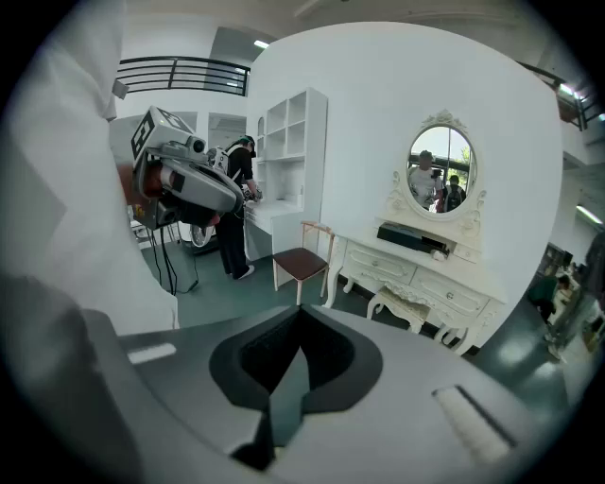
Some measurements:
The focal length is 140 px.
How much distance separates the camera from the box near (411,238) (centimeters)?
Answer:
about 70.3 cm
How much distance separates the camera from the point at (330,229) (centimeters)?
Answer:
about 125.2 cm
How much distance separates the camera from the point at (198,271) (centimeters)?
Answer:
about 170.0 cm
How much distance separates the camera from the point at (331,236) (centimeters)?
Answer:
about 114.2 cm
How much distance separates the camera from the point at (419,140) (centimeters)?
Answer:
about 70.8 cm
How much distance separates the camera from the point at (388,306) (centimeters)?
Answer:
about 82.0 cm
